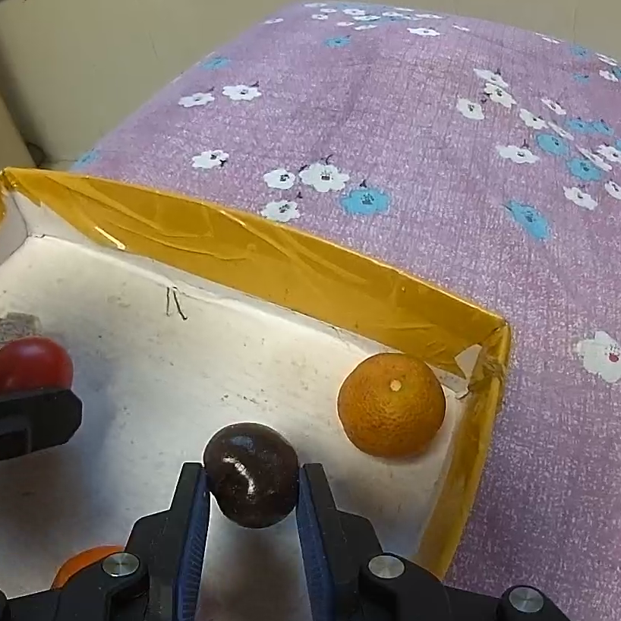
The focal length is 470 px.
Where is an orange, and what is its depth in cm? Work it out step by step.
Pixel: (391, 405)
Opposite edges: (378, 458), (404, 353)
Span in the image = sqrt((404 - 378)^2 + (458 - 353)^2) = 108 px
Real span: about 3.1 cm
Distance = focal length * real span / span in the image = 470 * 3.1 / 108 = 13.5 cm
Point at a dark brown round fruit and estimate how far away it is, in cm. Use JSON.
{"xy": [250, 474], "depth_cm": 11.0}
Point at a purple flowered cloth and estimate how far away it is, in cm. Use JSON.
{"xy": [592, 275], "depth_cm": 16.7}
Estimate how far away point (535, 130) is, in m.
0.231
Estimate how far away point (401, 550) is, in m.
0.124
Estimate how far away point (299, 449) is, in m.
0.146
